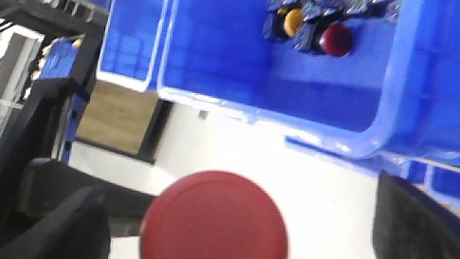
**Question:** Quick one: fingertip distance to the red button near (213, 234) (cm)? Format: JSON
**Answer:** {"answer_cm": 0.9}

